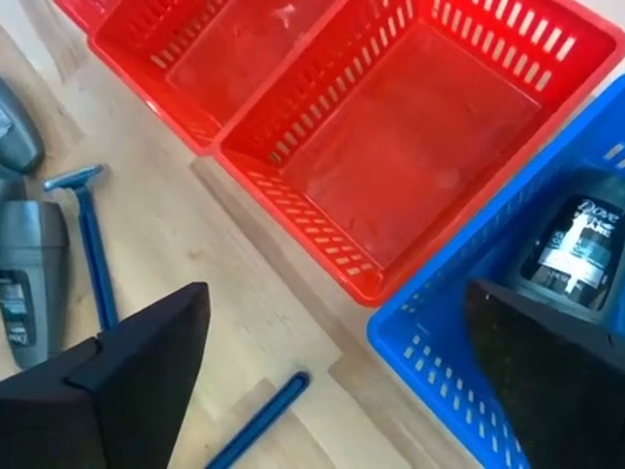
Now find how far the spot at pixel 542,427 is from the spot at pixel 274,282. Report lengths in cm.
=> Approximately 18.4 centimetres
Compared to the spot at pixel 535,252, how much farther from the lens is the spot at pixel 301,284? Report lengths in cm.
=> Approximately 6.2 centimetres
How do the spot at pixel 251,215 and the spot at pixel 492,227 compare, which is closer to the camera?
=> The spot at pixel 492,227
How far away from the viewer does the spot at pixel 274,282 sit? Report lengths in cm.
=> Approximately 25.3 centimetres
i need the depth for the spot at pixel 365,173
Report lengths in cm.
=> Approximately 24.6 centimetres
How far from the spot at pixel 251,215 is the spot at pixel 492,227? Report lengths in cm.
=> Approximately 13.9 centimetres
What's the z-distance of the spot at pixel 542,427 from the camera? Report lengths in cm.
=> Approximately 8.3 centimetres
Measure the spot at pixel 301,284 to the spot at pixel 365,173, straight line. Report lengths in cm.
=> Approximately 7.4 centimetres
